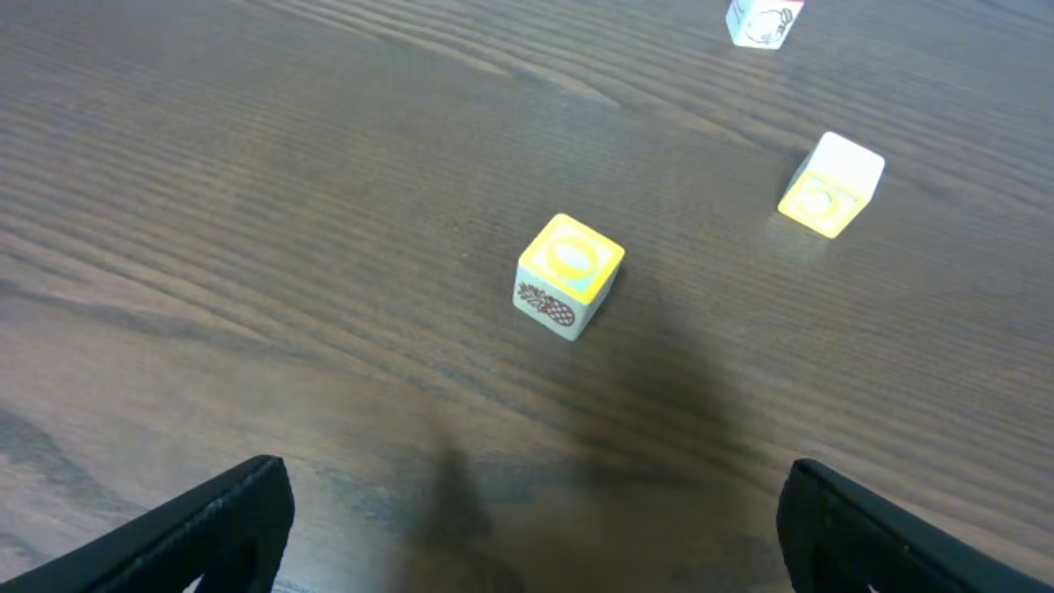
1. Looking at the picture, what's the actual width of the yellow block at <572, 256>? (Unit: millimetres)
29
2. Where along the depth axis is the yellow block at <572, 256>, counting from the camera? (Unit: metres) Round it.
0.19
